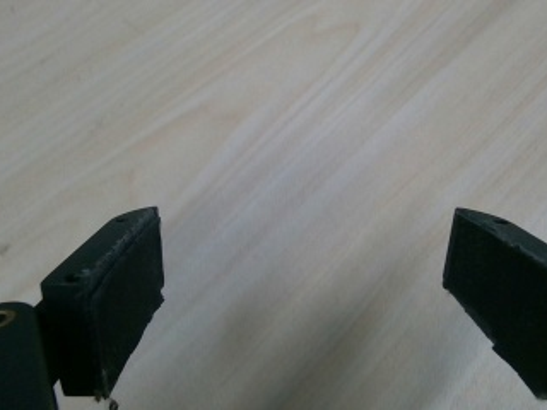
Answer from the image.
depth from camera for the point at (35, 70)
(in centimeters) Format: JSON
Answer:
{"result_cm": 19.4}
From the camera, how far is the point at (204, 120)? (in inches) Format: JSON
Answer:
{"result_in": 6.8}
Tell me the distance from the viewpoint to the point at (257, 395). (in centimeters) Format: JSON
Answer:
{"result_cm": 12.4}
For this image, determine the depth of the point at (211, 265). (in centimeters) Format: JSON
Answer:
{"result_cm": 14.3}
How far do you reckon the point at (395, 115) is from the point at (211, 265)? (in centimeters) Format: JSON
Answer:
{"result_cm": 10.3}
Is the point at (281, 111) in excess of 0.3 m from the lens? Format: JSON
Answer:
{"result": false}
